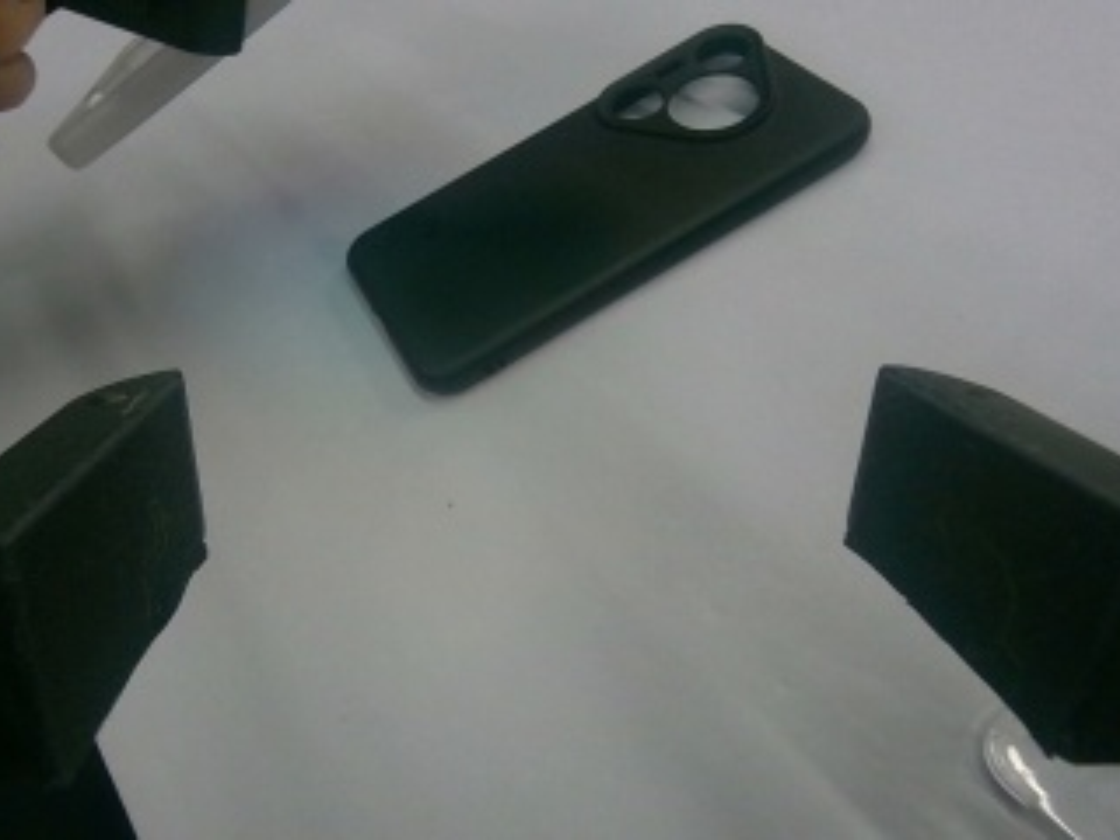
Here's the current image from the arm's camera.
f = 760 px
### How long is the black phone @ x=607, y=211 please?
Approximately 16.2 centimetres.

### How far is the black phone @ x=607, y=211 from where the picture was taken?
Approximately 23.8 centimetres.

